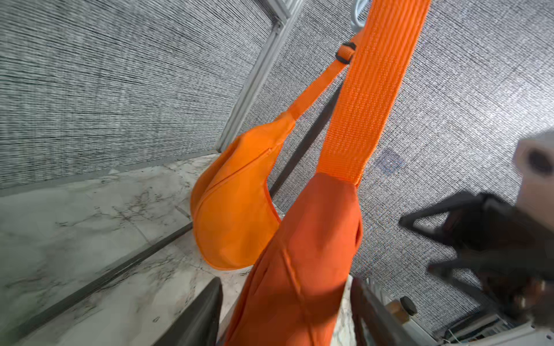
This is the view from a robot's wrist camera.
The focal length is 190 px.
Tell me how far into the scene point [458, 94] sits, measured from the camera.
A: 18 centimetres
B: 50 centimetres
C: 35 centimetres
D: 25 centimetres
B

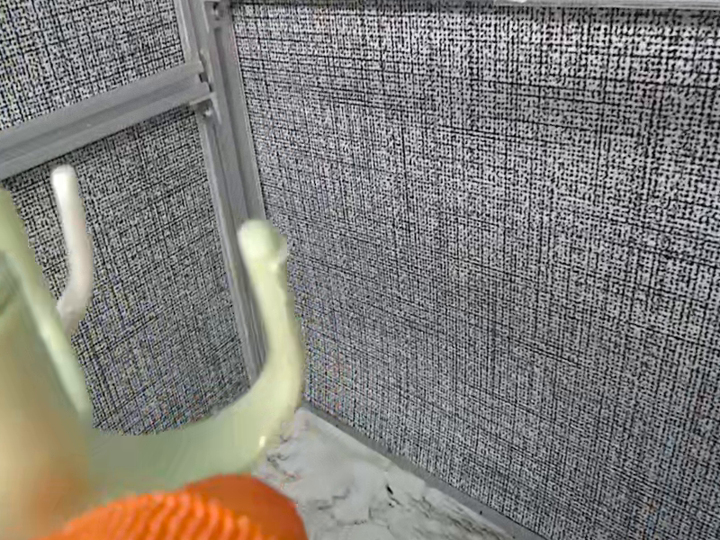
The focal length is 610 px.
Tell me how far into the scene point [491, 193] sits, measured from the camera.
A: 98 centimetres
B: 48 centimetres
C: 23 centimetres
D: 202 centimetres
B

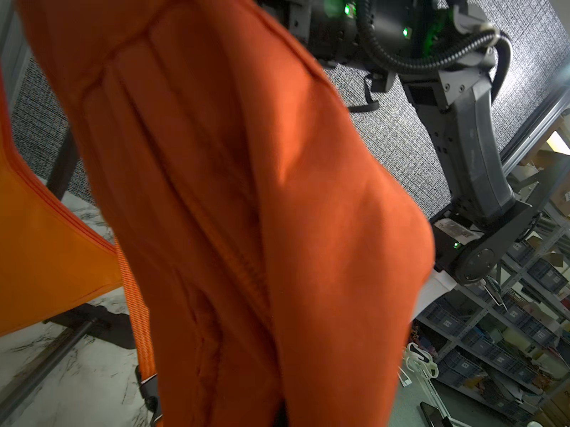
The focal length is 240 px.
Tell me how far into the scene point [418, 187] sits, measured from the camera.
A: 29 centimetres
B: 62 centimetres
B

